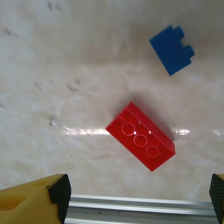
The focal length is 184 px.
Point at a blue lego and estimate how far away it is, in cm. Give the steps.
Pixel: (172, 49)
Edges: (162, 30), (184, 67)
Size in the image = sqrt((184 - 162)^2 + (67 - 30)^2) = 43 px
Real size: about 3.1 cm
Distance from the camera = focal length * real size / size in the image = 184 * 3.1 / 43 = 13.3 cm
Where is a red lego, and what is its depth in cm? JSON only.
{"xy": [140, 136], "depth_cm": 17.2}
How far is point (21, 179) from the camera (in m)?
0.241
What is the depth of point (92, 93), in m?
0.189
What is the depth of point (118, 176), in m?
0.218
